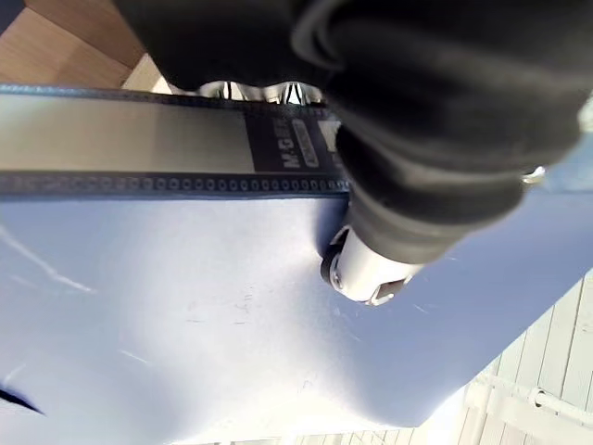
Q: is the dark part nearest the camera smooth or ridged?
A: ridged, like a bellows
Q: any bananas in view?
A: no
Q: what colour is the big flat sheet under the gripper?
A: pale blue
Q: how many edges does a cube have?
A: 12
Q: Depth estimate for the folder at (185, 324), please. Answer in centimetres.
A: 11.6
